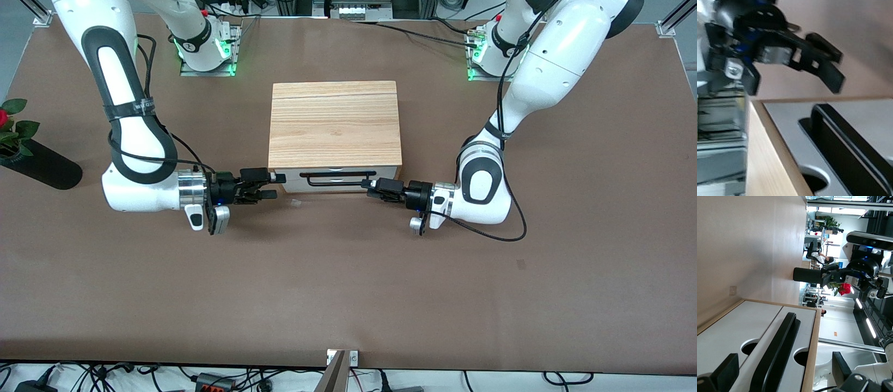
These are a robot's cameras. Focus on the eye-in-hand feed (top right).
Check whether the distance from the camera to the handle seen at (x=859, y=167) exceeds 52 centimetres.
No
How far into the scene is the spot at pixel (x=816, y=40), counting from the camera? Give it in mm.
~434 millimetres
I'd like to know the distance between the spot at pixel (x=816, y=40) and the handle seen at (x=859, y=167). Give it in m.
~0.200 metres
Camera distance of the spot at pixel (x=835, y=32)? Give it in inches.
~27.3 inches
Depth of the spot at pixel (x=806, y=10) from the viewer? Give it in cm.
~85.0 centimetres
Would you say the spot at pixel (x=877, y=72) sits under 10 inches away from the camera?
No
